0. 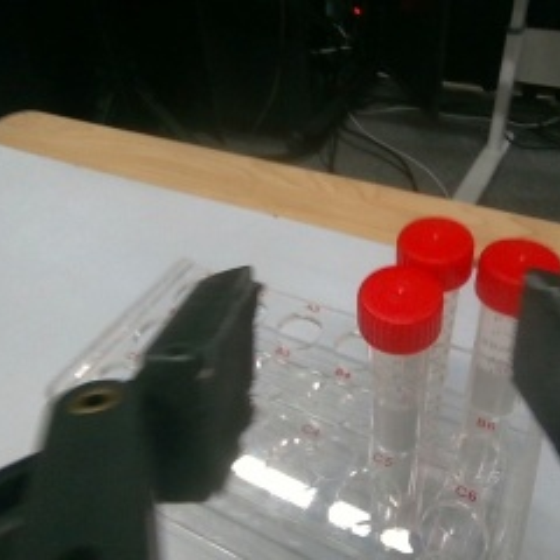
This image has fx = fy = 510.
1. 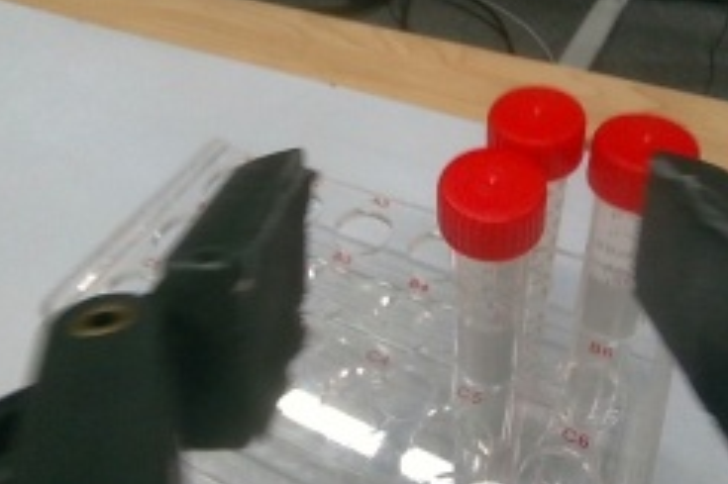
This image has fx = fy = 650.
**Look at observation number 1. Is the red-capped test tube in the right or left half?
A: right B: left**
A

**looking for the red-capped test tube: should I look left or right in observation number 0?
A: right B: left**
A

